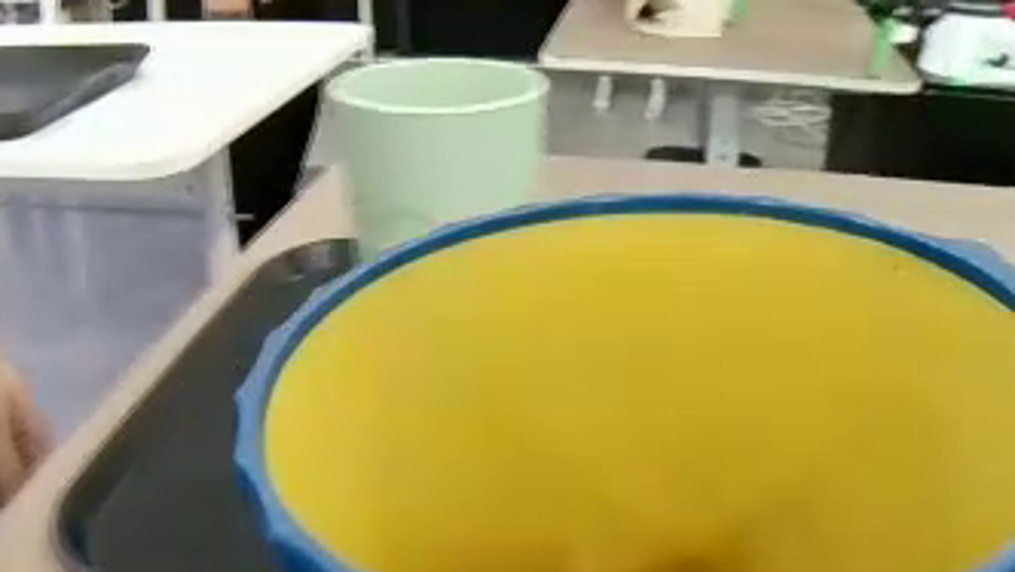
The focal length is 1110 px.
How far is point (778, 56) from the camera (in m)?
1.803
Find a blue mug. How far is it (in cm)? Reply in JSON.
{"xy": [677, 506], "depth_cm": 13.9}
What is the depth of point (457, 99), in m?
0.471
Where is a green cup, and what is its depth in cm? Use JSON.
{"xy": [432, 139], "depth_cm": 41.5}
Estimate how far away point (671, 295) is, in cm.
13.0
